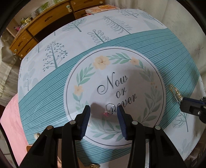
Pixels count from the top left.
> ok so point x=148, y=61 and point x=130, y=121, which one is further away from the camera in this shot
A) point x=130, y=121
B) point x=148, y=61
B
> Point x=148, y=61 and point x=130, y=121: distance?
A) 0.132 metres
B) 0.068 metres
A
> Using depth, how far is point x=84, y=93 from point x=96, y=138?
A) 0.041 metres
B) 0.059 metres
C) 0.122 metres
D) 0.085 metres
D
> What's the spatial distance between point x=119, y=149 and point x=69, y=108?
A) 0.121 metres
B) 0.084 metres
A
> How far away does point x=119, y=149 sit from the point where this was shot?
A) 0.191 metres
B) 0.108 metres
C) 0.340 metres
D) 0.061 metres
B
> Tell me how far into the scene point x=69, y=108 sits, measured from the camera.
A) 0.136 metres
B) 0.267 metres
A
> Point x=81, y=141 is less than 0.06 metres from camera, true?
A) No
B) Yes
A
